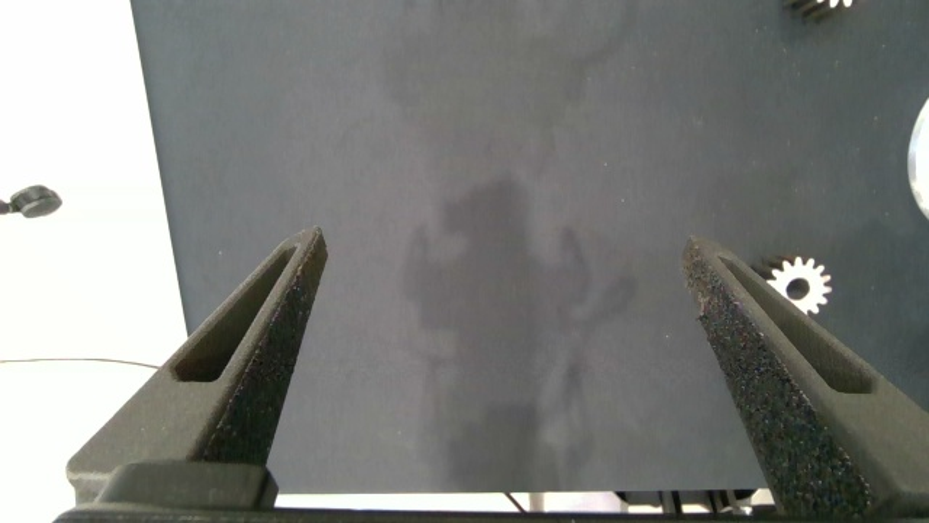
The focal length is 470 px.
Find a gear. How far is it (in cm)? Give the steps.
Position in the image: (799, 281)
Opposite edges: (776, 259), (826, 299)
Size in the image = √((826 - 776)² + (299 - 259)²) = 64 px
True size ≈ 4.1 cm
Depth = focal length × true size / size in the image = 470 × 4.1 / 64 = 30.1 cm
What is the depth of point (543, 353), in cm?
34.9
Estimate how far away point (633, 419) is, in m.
0.353
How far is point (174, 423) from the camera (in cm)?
6.9
